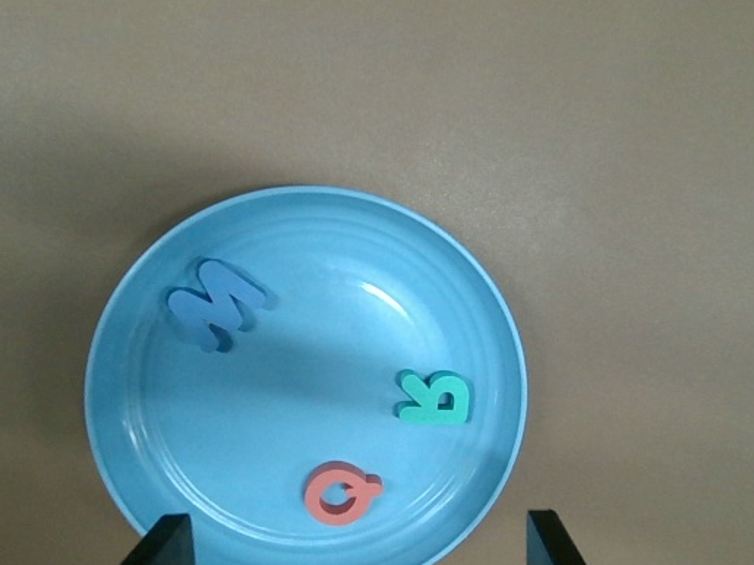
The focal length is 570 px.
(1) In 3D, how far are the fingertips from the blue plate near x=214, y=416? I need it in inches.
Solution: 5.2 in
